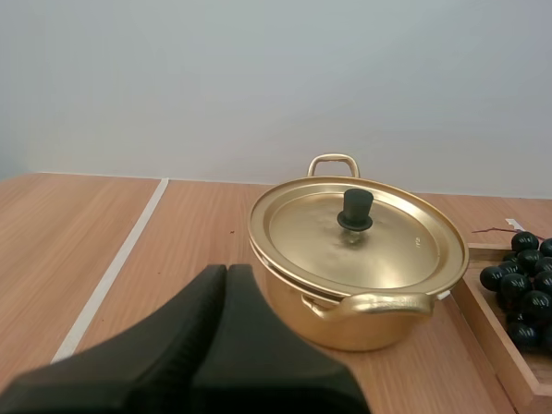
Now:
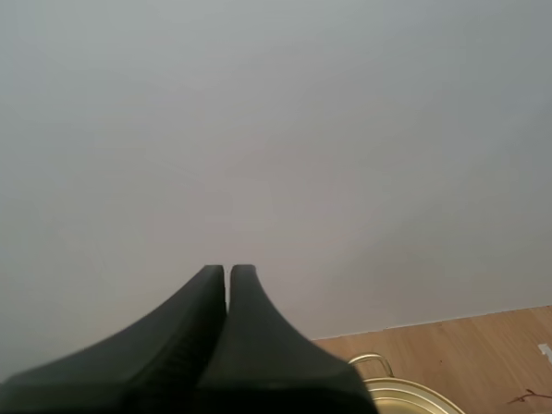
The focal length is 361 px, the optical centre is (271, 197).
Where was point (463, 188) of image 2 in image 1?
[470, 14]
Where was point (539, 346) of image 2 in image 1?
[506, 219]
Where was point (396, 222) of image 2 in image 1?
[394, 41]
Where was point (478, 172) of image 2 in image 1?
out of view
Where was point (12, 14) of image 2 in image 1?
out of view
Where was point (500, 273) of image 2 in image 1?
[483, 141]
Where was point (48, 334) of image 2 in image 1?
out of view
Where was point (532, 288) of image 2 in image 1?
[508, 171]
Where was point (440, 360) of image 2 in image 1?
hidden
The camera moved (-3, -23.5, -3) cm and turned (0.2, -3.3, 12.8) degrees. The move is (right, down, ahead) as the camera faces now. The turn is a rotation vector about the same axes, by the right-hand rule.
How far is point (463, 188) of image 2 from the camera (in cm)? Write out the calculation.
In image 1: (470, 14)
Lens distortion: small
With the camera's turn undone = (470, 14) rotated by (-0.2, 3.3, -12.8) degrees = (450, -33)
Disparity in y = -33 − 188 = -221 px
Pixels from centre = -33 − 197 = -230 px
Depth = (focal length × move down − pixels from centre × move ahead) / disparity = (361 × (-23.5) − (-230) × (-3)) / (-221) = (-8483.5 − 690) / (-221) = -9173.5 / (-221) = 41.5 cm
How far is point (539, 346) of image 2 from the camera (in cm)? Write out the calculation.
In image 1: (506, 219)
Lens distortion: small
With the camera's turn undone = (506, 219) rotated by (-0.2, 3.3, -12.8) degrees = (536, 164)
Disparity in y = 164 − 346 = -182 px
Pixels from centre = 164 − 197 = -33 px
Depth = (focal length × move down − pixels from centre × move ahead) / disparity = (361 × (-23.5) − (-33) × (-3)) / (-182) = (-8483.5 − 99) / (-182) = -8582.5 / (-182) = 47.2 cm
